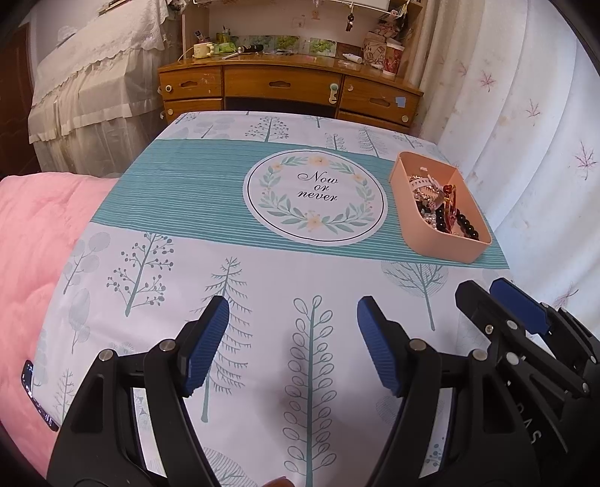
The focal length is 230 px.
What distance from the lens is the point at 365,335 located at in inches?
4.08

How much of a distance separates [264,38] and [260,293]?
1.495 metres

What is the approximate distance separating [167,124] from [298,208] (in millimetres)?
1114

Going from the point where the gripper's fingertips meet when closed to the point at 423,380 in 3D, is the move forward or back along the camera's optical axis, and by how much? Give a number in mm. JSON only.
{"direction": "back", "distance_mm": 75}

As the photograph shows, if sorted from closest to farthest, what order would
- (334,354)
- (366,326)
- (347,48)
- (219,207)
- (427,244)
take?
(366,326) → (334,354) → (427,244) → (219,207) → (347,48)

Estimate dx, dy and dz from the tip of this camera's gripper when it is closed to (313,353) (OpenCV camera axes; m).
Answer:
(0.016, 0.068, 0.052)

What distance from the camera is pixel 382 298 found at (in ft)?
0.724

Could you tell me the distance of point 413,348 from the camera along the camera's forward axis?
0.071 m

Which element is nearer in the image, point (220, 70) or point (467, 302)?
point (467, 302)

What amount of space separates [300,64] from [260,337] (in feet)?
3.097

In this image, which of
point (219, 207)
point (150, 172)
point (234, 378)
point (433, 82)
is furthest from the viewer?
point (433, 82)

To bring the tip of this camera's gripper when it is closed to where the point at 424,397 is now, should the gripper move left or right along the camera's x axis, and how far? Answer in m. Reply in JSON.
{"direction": "right", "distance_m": 0.039}

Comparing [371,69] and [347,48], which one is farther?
[347,48]

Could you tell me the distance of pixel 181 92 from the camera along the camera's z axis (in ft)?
2.711

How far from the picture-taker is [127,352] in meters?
0.156

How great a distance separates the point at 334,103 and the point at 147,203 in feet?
2.796

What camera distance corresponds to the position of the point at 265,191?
0.308m

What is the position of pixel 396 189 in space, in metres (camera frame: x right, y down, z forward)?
(0.154, -0.070, 0.321)

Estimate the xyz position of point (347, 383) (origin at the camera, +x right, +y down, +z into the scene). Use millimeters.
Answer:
(45, 127, 166)

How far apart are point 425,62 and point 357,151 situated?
894 millimetres

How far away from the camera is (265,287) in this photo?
0.220 metres

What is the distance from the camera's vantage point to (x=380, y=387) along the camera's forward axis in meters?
0.163

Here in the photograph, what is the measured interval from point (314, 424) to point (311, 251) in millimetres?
176

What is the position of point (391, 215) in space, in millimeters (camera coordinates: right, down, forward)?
(135, -29, 302)

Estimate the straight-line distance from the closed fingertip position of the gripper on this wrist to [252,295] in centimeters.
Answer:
9.5

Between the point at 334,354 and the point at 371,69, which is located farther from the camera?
the point at 371,69

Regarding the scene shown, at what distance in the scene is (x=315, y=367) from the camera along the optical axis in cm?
17.4
